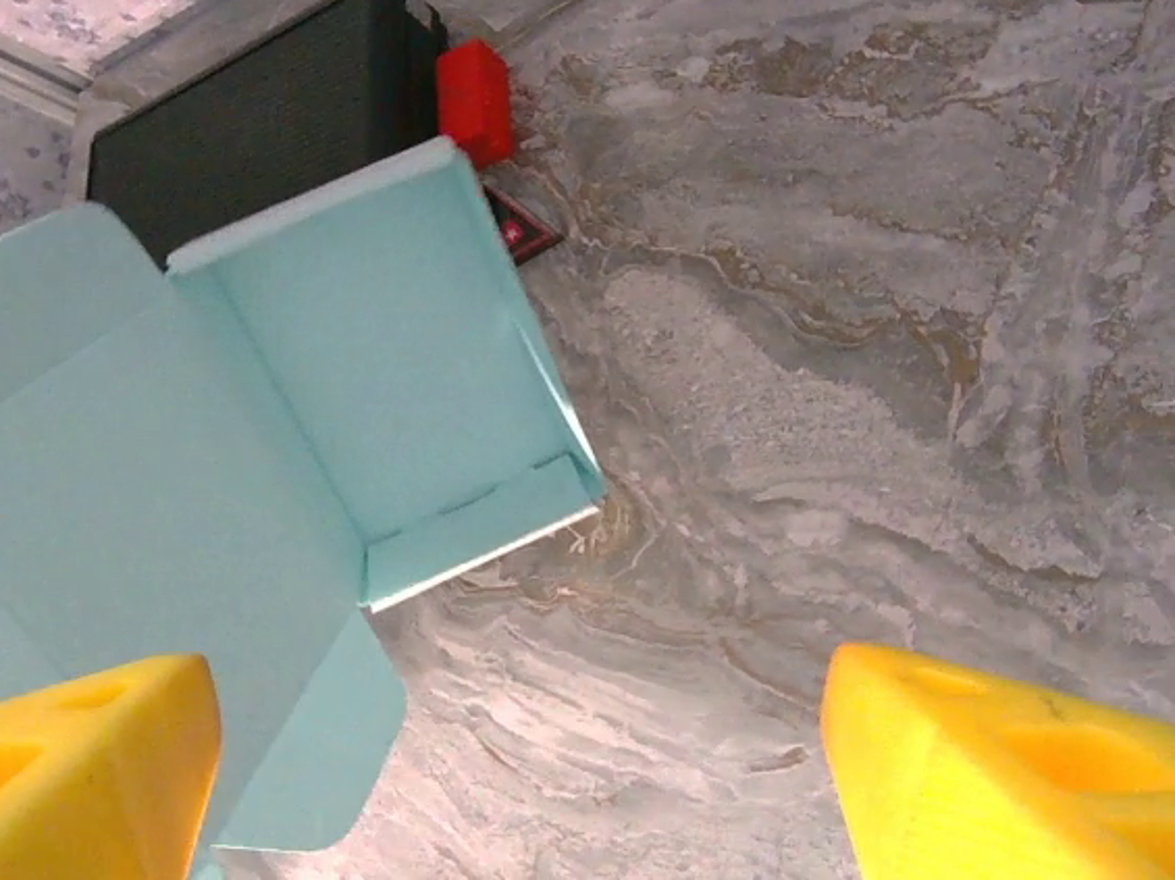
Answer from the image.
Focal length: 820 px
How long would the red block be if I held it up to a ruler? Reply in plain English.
I'd put the red block at 67 mm.
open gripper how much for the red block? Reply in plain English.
It measures about 38 mm.
